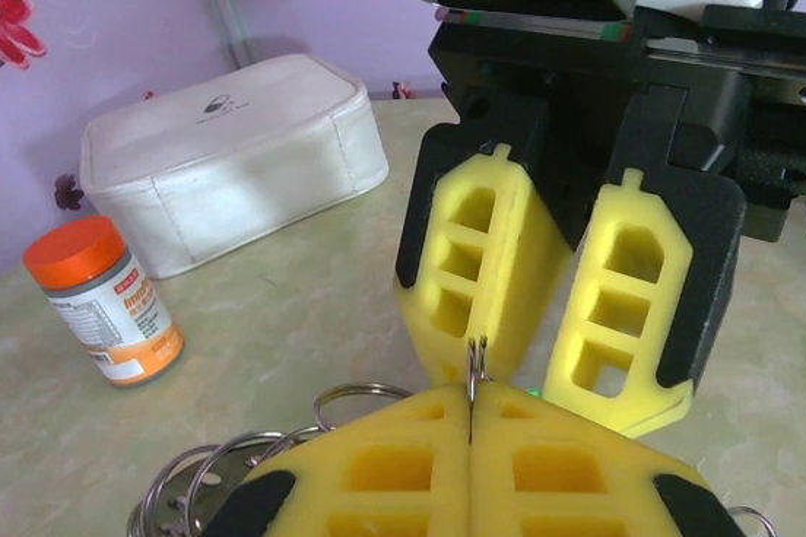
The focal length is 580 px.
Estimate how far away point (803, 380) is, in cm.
30.1
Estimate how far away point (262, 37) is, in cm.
84.4
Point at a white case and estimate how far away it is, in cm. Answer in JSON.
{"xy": [199, 170], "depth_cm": 46.9}
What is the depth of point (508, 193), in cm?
12.2
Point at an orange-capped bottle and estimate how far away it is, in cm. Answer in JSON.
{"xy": [89, 275], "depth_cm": 34.1}
